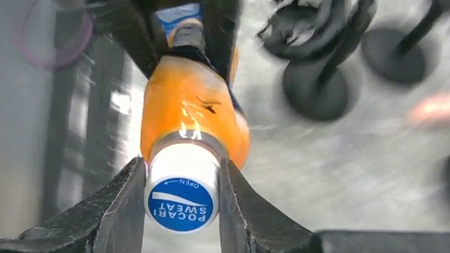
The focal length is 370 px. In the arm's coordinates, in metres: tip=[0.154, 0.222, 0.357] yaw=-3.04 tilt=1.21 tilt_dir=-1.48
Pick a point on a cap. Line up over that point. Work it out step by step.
Cap: at (182, 178)
Spot straight below the gripper: (181, 168)
Offset right in the image ~ 0.001 m
Offset up in the image ~ -0.007 m
Image right, in the arm's axes = (cos(yaw), sin(yaw)) = (cos(-3.04), sin(-3.04)) = (-0.995, -0.101)
Image up, in the arm's axes = (-sin(yaw), cos(yaw)) = (0.101, -0.995)
Move = offset right * image right + offset up * image up = 0.001 * (-0.995, -0.101) + (-0.007) * (0.101, -0.995) = (-0.002, 0.007) m
Target = tip + move = (0.154, 0.222) + (-0.002, 0.007) = (0.152, 0.229) m
Length of the move = sqrt((-0.002)**2 + 0.007**2) = 0.007 m
Lined up already (within 0.02 m)? 0.007 < 0.02, so yes
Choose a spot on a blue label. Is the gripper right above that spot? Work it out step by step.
Blue label: at (181, 204)
Spot straight below the gripper: (181, 168)
Offset right in the image ~ 0.000 m
Offset up in the image ~ -0.016 m
Image right, in the arm's axes = (cos(yaw), sin(yaw)) = (cos(-3.04), sin(-3.04)) = (-0.995, -0.101)
Image up, in the arm's axes = (-sin(yaw), cos(yaw)) = (0.101, -0.995)
Move = offset right * image right + offset up * image up = 0.000 * (-0.995, -0.101) + (-0.016) * (0.101, -0.995) = (-0.002, 0.016) m
Target = tip + move = (0.154, 0.222) + (-0.002, 0.016) = (0.152, 0.238) m
Length of the move = sqrt((-0.002)**2 + 0.016**2) = 0.016 m
Lined up (within 0.02 m)? 0.016 < 0.02, so yes
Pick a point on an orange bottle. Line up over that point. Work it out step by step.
Orange bottle: at (194, 125)
Spot straight below the gripper: (181, 168)
Offset right in the image ~ 0.006 m
Offset up in the image ~ 0.018 m
Image right, in the arm's axes = (cos(yaw), sin(yaw)) = (cos(-3.04), sin(-3.04)) = (-0.995, -0.101)
Image up, in the arm's axes = (-sin(yaw), cos(yaw)) = (0.101, -0.995)
Move = offset right * image right + offset up * image up = 0.006 * (-0.995, -0.101) + 0.018 * (0.101, -0.995) = (-0.004, -0.019) m
Target = tip + move = (0.154, 0.222) + (-0.004, -0.019) = (0.150, 0.203) m
Length of the move = sqrt((-0.004)**2 + (-0.019)**2) = 0.019 m
Lined up already (within 0.02 m)? 0.019 < 0.02, so yes
